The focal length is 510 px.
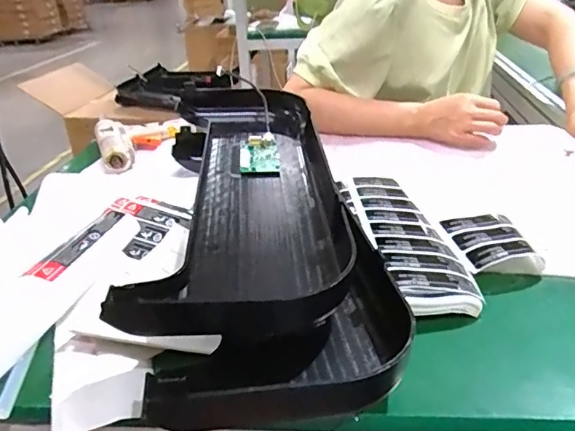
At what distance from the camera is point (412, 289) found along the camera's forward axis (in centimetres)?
43.5

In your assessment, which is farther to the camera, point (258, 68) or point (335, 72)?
point (258, 68)

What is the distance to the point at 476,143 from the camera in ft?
2.446

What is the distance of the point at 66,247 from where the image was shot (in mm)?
500

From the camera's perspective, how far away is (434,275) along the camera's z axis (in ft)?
1.518

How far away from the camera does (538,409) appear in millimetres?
376

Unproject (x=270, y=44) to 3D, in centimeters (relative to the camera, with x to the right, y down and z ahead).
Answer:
(-6.6, -65.9, 196.5)

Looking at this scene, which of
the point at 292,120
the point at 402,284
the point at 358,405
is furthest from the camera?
the point at 292,120

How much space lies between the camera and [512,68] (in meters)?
1.028

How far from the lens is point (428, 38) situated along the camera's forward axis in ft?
2.765

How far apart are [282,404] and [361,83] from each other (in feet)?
2.188

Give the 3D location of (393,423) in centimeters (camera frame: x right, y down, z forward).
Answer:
(7.6, 15.0, 36.6)

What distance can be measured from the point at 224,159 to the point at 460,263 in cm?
34.0

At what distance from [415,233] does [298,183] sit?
145 millimetres

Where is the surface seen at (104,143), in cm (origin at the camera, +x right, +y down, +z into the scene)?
(-29.4, -11.6, 81.8)

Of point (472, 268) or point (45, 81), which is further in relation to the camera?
point (45, 81)

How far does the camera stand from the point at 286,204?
1.769ft

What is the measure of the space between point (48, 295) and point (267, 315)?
23.5cm

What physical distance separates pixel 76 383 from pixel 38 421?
0.040 meters

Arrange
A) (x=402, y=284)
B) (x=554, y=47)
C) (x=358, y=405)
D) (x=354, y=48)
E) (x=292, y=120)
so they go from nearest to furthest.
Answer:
(x=358, y=405) < (x=402, y=284) < (x=292, y=120) < (x=354, y=48) < (x=554, y=47)

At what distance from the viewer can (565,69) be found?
0.886 meters

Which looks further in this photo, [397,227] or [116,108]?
[116,108]

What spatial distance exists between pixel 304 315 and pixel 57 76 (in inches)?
104.64
